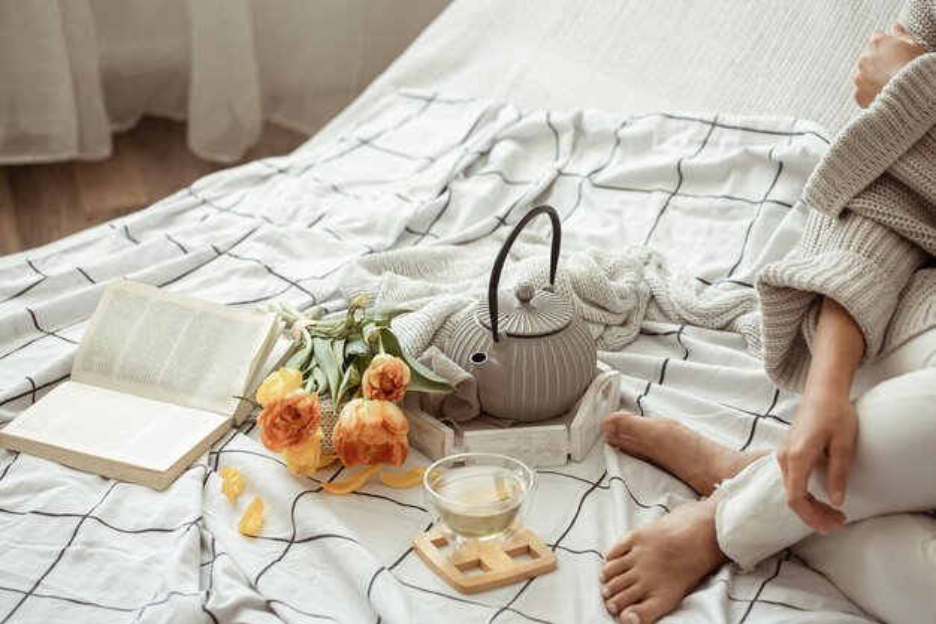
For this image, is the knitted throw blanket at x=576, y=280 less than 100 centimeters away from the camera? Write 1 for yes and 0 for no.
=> 0
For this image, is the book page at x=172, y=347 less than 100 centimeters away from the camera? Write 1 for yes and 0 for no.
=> 0
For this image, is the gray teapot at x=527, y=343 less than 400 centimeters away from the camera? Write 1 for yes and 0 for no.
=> 1
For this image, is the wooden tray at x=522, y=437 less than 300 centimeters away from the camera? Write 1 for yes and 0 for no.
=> 1
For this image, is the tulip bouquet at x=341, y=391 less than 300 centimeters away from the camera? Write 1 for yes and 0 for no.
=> 1
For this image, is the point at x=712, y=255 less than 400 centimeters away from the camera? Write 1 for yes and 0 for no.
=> 1
